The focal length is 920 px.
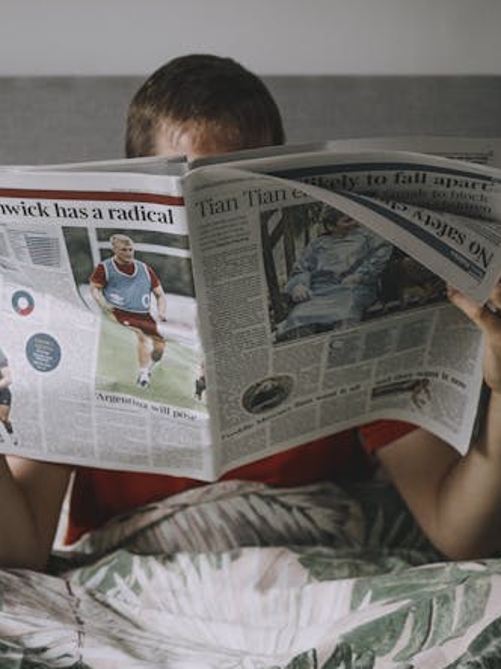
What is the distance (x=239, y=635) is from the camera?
2.69ft

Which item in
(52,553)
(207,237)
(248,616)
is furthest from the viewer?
(52,553)

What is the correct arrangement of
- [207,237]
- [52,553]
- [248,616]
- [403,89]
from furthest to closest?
[403,89]
[52,553]
[248,616]
[207,237]

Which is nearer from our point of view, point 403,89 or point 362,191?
point 362,191

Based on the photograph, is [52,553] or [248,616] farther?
[52,553]

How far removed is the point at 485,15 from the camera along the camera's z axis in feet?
5.06

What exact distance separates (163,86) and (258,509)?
45 cm

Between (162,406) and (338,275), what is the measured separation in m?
0.19

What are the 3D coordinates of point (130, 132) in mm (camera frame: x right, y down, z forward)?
(-123, -206, 941)

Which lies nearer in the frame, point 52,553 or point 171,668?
point 171,668

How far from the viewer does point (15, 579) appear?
862mm

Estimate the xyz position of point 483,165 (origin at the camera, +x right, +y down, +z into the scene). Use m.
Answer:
(0.19, -0.14, 0.76)

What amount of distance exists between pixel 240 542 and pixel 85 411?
26cm

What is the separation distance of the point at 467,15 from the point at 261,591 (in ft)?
3.53

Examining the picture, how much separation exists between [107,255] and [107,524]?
0.41 meters

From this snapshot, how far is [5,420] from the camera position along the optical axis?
83cm

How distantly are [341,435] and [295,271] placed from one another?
369mm

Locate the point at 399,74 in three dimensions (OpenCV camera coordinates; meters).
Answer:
(0.24, -0.42, 1.52)

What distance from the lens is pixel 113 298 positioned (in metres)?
0.76

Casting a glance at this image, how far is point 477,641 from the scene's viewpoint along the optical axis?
2.34ft

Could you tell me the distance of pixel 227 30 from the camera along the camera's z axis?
1508 millimetres

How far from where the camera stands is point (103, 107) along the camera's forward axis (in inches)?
54.5

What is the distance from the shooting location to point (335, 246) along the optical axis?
78 centimetres
